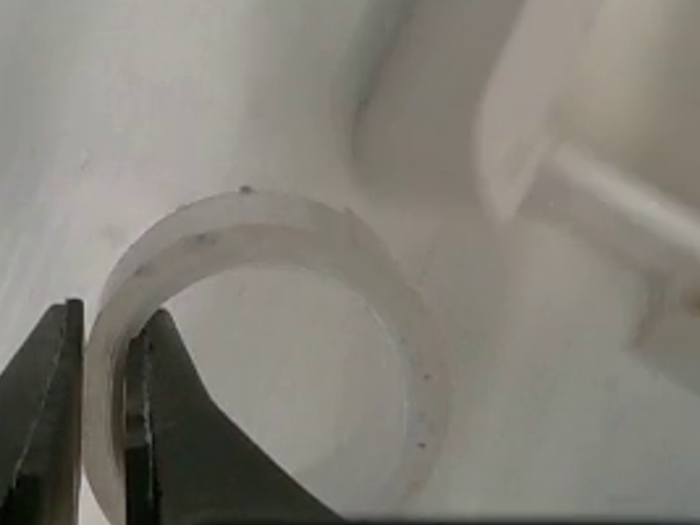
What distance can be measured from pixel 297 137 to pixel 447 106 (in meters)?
0.056

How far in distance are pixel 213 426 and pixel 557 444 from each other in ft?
0.739

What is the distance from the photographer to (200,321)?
0.845 ft

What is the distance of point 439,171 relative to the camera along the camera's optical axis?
0.793 feet

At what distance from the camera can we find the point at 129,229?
267 millimetres

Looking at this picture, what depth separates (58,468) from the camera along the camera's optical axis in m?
0.086

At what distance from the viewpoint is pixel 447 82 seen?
0.797 feet

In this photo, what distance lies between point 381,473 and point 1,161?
150 mm

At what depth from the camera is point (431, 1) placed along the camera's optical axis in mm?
282

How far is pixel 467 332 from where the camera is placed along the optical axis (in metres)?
0.299

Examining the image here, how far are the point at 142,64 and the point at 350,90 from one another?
5.7cm

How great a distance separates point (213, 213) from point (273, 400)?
0.126 meters

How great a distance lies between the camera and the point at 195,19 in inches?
10.57

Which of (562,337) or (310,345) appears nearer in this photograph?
(310,345)

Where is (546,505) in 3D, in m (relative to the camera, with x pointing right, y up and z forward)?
(0.054, -0.069, 0.310)

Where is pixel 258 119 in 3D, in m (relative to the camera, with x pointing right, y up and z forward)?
(-0.025, 0.038, 0.276)

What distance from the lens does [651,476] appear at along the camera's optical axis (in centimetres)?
31.9

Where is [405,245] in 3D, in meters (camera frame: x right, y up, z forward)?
(0.014, 0.005, 0.291)
